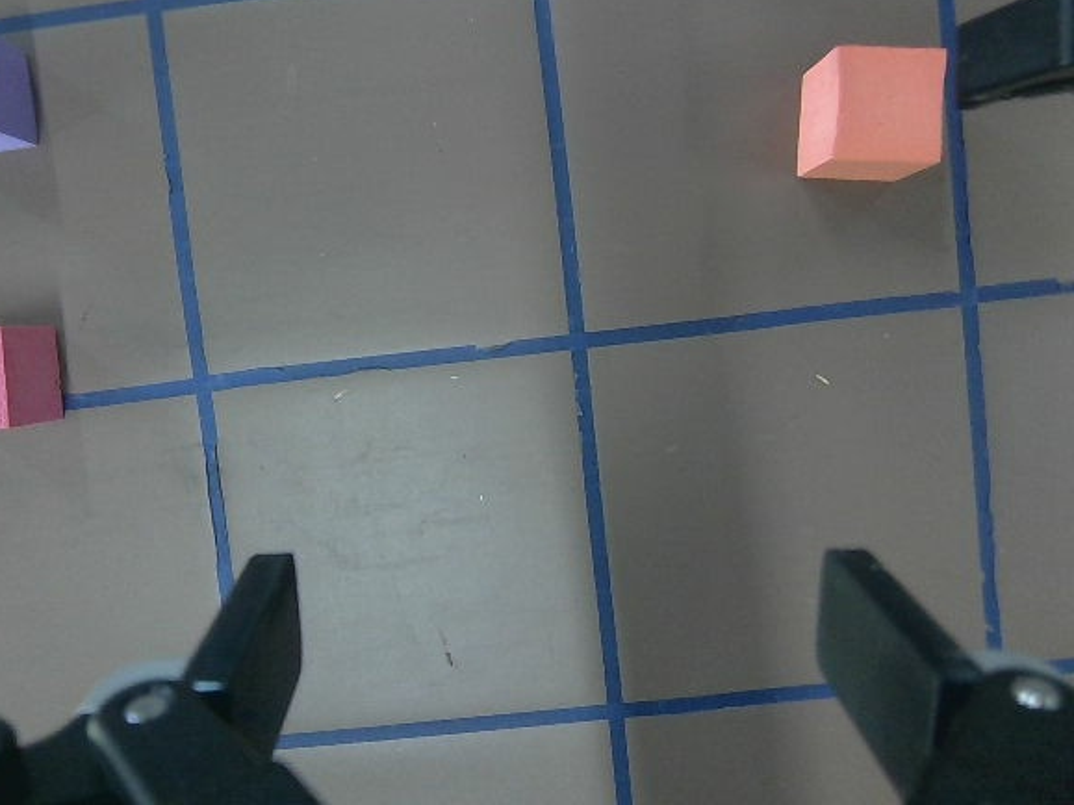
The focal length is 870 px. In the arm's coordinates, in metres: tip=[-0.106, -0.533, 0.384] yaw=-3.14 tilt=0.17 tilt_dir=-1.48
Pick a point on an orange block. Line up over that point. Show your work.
Orange block: at (870, 127)
Spot straight below the gripper: (538, 396)
Error right in the picture ≈ 0.180 m
Error up in the picture ≈ 0.150 m
Picture right, in the arm's axes = (cos(yaw), sin(yaw)) = (cos(-3.14), sin(-3.14)) = (-1.000, -0.002)
Picture up, in the arm's axes = (-sin(yaw), cos(yaw)) = (0.002, -1.000)
Move = error right × picture right + error up × picture up = 0.180 × (-1.000, -0.002) + 0.150 × (0.002, -1.000) = (-0.180, -0.150) m
Goal = tip + move = (-0.106, -0.533) + (-0.180, -0.150) = (-0.286, -0.683) m
Distance to move = √((-0.180)² + (-0.150)²) = 0.234 m
Lined up before moving (within 0.02 m)? 0.234 ≥ 0.02, so no
